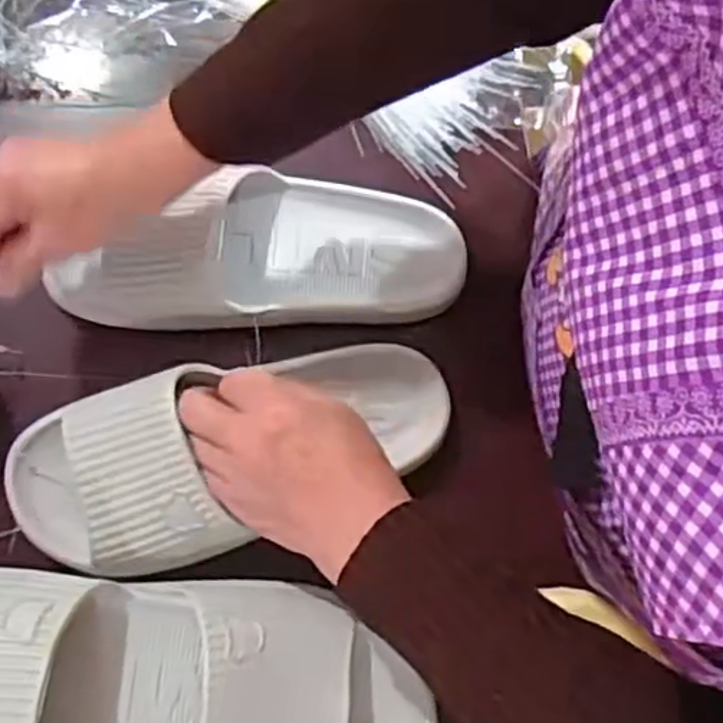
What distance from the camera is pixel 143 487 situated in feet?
1.488

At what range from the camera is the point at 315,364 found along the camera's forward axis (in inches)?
19.52

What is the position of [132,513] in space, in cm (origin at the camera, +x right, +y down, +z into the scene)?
(-12.4, 8.2, 45.5)

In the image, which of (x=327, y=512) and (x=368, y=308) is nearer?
(x=327, y=512)

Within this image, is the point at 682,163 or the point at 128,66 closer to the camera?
the point at 682,163

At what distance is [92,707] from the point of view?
1.392 feet

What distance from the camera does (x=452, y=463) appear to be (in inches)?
19.43

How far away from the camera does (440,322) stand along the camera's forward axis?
0.519 metres

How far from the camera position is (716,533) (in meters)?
0.228

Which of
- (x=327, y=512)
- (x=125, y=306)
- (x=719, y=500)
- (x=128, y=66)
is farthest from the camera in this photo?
(x=128, y=66)

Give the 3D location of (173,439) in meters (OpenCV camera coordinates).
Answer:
(-0.102, 0.041, 0.452)

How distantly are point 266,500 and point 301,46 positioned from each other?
22.3cm

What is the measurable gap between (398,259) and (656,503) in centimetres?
29.6

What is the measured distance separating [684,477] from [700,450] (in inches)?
0.40

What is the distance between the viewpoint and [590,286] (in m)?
0.275

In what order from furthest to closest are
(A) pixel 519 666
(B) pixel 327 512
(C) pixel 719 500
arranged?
(B) pixel 327 512 > (A) pixel 519 666 > (C) pixel 719 500

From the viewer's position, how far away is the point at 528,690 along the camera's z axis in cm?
36.2

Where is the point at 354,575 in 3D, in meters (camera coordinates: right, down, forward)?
(-0.004, 0.104, 0.420)

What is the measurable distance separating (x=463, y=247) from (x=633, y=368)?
10.79 inches

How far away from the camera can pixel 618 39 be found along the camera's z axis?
0.236 m

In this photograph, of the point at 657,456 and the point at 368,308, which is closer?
the point at 657,456

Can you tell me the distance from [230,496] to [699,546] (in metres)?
0.266

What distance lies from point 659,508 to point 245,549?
30.1cm
